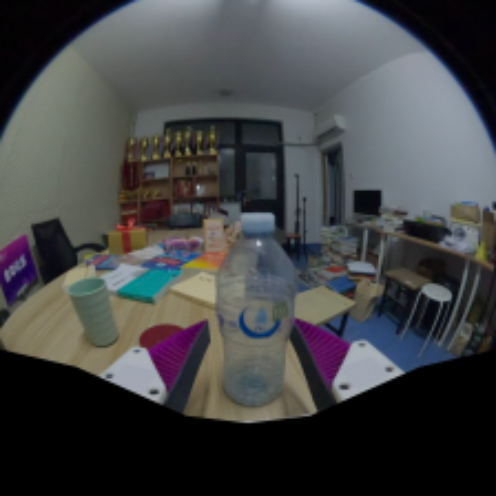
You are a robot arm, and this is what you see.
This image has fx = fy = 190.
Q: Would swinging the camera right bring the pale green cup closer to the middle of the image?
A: no
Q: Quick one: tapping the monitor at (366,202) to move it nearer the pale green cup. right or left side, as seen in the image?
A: right
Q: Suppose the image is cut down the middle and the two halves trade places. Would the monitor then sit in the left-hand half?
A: yes
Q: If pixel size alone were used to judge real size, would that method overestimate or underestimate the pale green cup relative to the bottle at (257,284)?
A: underestimate
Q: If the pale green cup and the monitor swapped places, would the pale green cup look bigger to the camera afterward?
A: no
